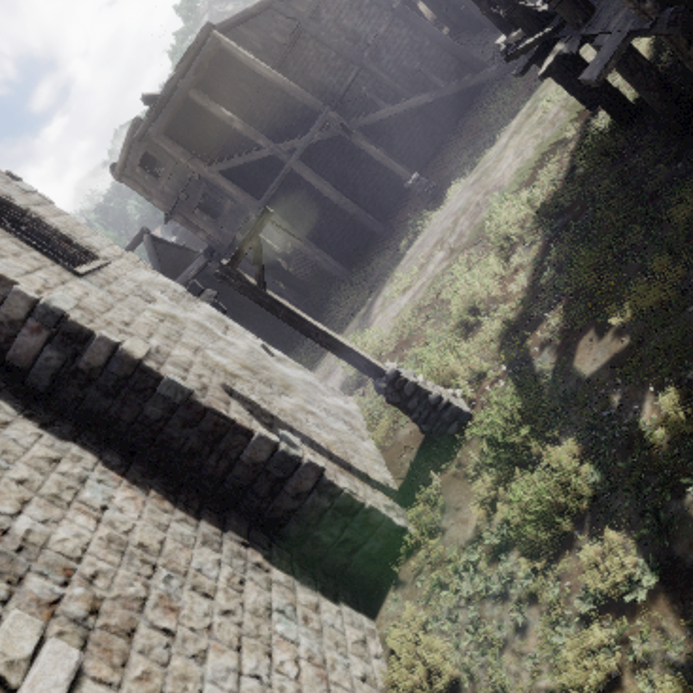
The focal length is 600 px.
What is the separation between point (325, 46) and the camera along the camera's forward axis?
955 inches

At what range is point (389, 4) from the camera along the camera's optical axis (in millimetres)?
23697

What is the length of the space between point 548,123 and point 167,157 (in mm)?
14634

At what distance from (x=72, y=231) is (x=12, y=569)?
28.5 feet

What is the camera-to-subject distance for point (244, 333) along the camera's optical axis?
1450 cm

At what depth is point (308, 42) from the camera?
24201mm

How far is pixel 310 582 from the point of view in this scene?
30.7 ft

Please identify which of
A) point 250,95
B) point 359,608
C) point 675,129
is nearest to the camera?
point 359,608

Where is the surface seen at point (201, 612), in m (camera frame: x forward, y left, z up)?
(7.17, 1.71, -3.06)

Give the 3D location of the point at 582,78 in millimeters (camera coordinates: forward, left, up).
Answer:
(8873, -3446, 3967)

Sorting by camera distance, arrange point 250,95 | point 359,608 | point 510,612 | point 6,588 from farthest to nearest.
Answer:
1. point 250,95
2. point 359,608
3. point 510,612
4. point 6,588

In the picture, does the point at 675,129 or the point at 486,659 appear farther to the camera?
the point at 675,129

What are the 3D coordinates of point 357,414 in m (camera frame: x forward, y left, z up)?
(14.62, -0.23, -1.56)

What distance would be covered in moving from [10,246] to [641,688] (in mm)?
10061

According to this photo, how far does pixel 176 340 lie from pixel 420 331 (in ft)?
22.0

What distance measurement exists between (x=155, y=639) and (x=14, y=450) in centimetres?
294

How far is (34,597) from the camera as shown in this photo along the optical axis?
577 cm

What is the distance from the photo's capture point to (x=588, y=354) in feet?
32.0

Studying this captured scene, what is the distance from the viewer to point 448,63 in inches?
976

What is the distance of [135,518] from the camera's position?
783cm

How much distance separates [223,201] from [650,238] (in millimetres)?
17652

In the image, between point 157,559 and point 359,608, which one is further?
point 359,608
